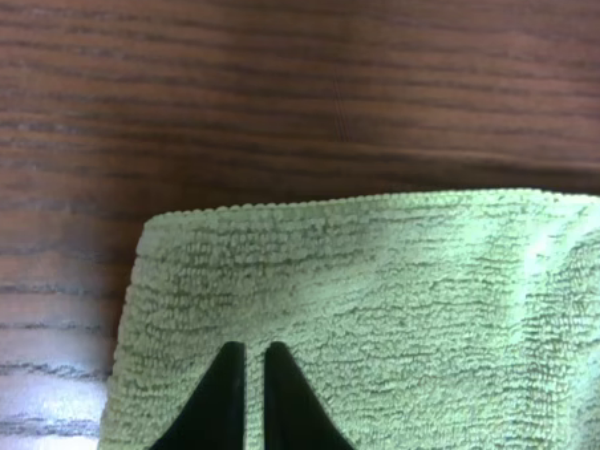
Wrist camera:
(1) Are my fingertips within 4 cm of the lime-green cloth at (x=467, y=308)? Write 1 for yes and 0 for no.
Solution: 0
